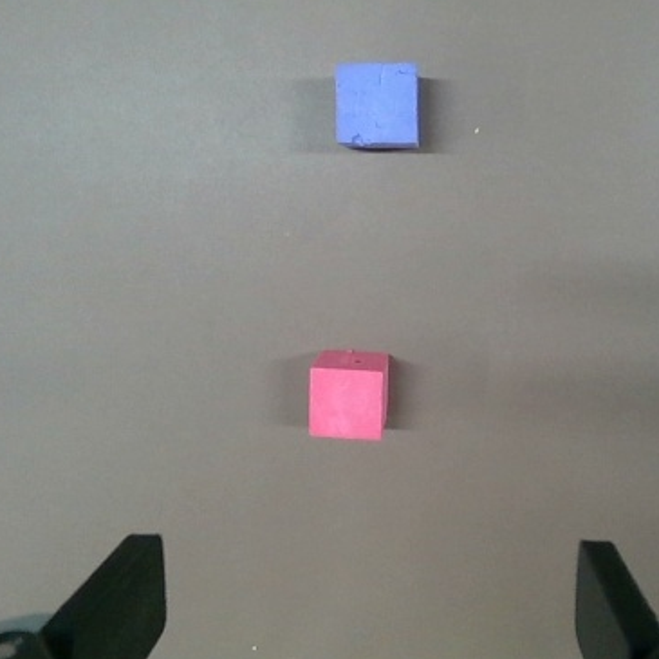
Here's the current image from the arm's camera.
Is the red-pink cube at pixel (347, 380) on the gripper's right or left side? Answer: The red-pink cube at pixel (347, 380)? left.
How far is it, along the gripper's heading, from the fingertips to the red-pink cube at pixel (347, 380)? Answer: 40.4 centimeters from the fingertips.
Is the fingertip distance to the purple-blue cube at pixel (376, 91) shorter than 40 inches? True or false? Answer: True.
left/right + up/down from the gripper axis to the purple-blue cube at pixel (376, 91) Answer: Shift 2.0 centimeters left and 20.0 centimeters up.
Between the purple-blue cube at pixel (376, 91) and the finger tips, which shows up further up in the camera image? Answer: In the camera image, the purple-blue cube at pixel (376, 91) appears further up.
